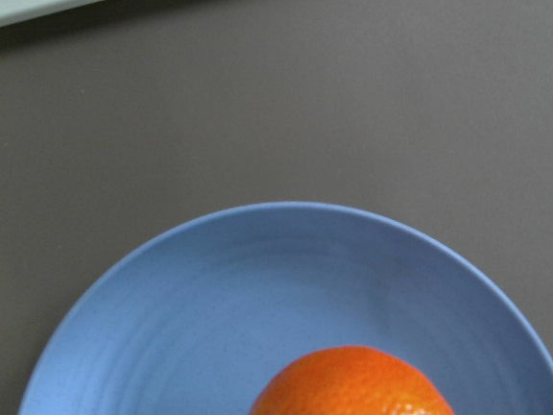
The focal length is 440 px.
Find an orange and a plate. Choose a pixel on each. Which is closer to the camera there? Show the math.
Orange: pixel (352, 395), depth: about 12.1 cm
Plate: pixel (193, 337), depth: about 19.9 cm
Compare the depths: 12.1 < 19.9
Closer to the camera: orange
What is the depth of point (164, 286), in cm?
19.0
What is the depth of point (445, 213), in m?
0.208
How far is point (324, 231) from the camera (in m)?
0.187
